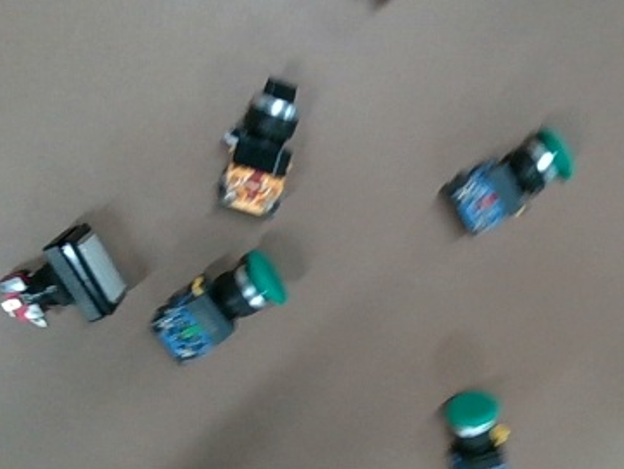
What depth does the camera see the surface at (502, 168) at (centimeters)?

It's 41.5 cm away.

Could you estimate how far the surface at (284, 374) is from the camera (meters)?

The surface at (284, 374) sits about 0.461 m away.

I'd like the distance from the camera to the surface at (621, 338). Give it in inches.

19.2 in or so.

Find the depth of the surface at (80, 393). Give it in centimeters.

44.8 cm.

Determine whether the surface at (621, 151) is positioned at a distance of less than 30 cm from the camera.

No.

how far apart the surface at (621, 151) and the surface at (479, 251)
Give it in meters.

Somewhere around 0.121 m.

